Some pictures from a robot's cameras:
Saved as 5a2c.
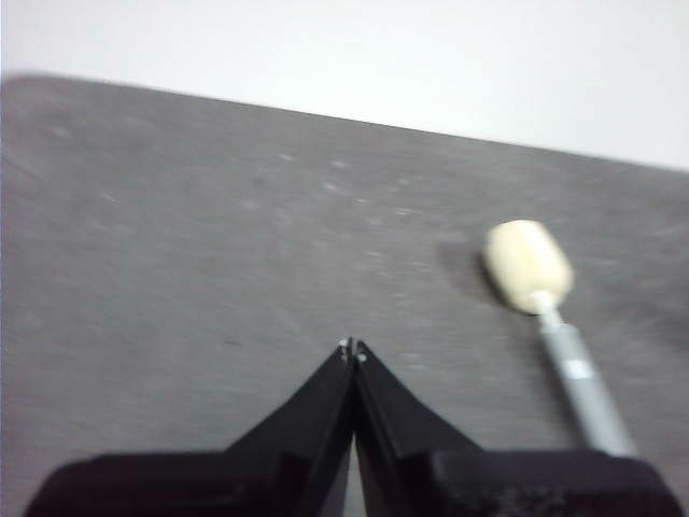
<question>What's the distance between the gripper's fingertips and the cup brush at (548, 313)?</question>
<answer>0.278 meters</answer>
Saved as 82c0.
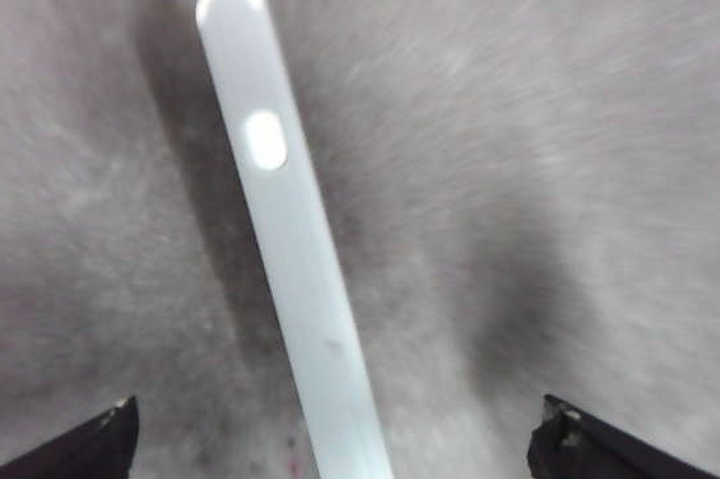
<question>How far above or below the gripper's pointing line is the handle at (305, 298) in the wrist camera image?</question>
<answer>0.015 meters up</answer>
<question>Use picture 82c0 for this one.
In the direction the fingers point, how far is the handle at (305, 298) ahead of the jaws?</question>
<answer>0.035 meters</answer>
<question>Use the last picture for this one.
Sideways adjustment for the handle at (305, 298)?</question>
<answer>0.009 meters left</answer>
